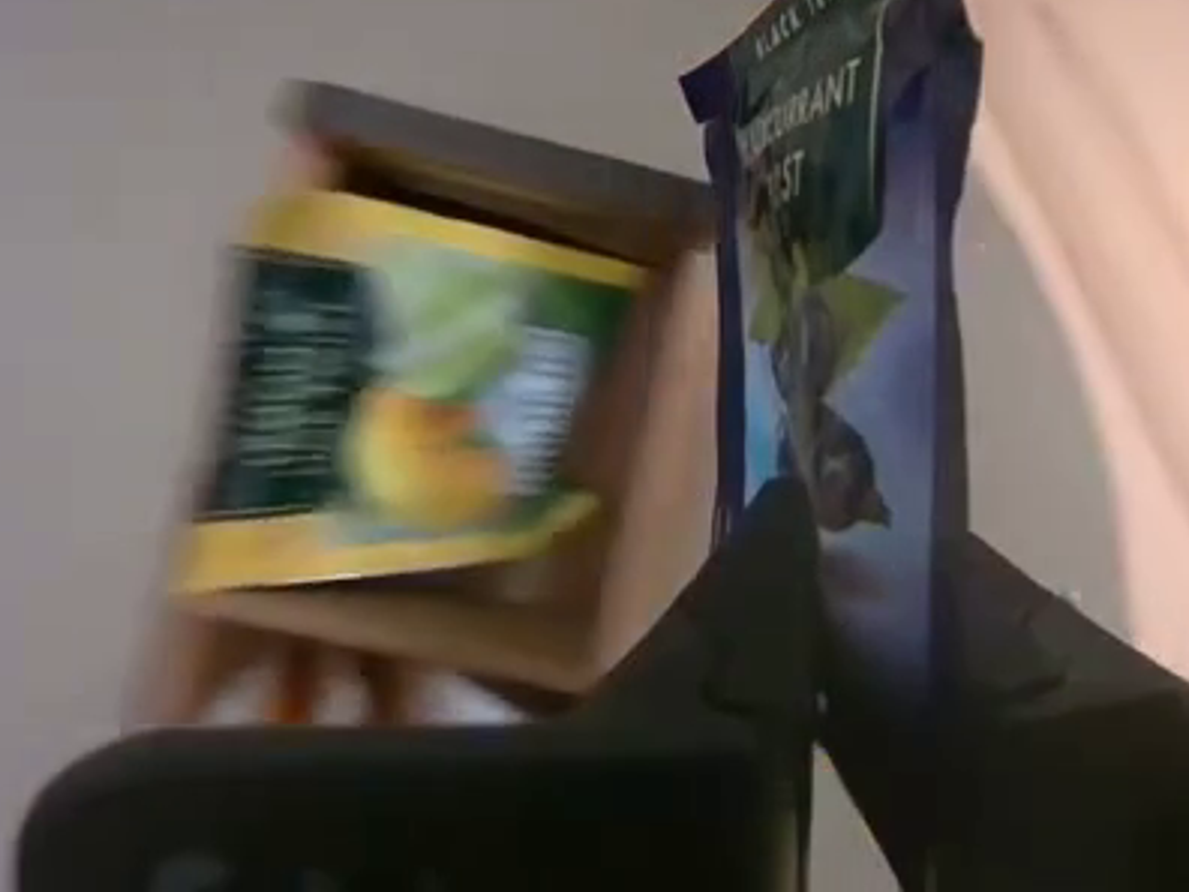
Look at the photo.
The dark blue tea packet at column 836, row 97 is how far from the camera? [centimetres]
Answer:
9.5 cm or so.
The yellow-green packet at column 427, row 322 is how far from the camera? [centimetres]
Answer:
16.9 cm or so.
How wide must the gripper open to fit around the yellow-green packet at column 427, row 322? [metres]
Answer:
That'd be about 0.057 m.
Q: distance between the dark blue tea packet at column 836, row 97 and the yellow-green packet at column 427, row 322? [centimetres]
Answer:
Straight line: 9.9 cm.
